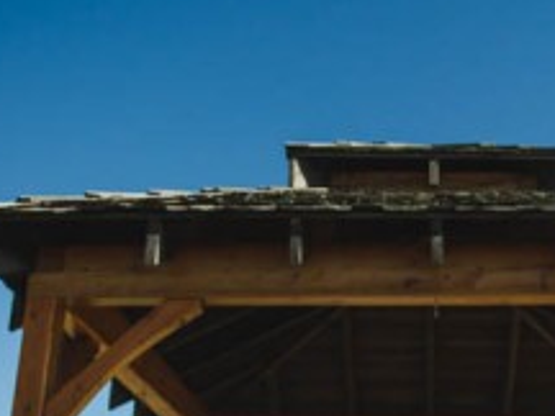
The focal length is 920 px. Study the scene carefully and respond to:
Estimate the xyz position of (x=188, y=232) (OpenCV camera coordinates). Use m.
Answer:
(-0.52, 0.16, 5.79)

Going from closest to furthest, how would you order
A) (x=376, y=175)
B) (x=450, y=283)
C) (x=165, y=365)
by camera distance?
(x=450, y=283)
(x=165, y=365)
(x=376, y=175)

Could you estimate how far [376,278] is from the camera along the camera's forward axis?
5576 millimetres

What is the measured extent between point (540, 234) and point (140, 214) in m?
2.36

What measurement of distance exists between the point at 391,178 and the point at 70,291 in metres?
8.07

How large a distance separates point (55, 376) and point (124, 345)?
1.61 ft

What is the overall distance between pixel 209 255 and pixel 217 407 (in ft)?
13.3

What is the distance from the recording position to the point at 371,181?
13389 millimetres

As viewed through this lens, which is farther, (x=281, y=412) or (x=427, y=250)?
(x=281, y=412)

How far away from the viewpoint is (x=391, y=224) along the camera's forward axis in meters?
5.62

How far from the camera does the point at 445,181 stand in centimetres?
1288

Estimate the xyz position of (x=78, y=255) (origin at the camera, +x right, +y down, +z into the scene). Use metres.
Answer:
(-1.19, 0.30, 5.95)

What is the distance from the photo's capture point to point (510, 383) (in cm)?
846

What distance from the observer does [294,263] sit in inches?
211

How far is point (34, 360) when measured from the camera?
5.70 meters

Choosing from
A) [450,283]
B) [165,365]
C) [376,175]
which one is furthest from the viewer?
[376,175]

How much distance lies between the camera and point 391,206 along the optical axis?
207 inches

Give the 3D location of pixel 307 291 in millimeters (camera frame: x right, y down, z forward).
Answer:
(184, 507, 5630)

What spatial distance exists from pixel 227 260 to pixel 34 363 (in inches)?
49.5

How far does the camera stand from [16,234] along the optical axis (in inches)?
231

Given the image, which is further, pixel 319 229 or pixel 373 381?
pixel 373 381

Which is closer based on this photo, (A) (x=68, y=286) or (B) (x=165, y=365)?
(A) (x=68, y=286)

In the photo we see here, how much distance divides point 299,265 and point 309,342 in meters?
2.97
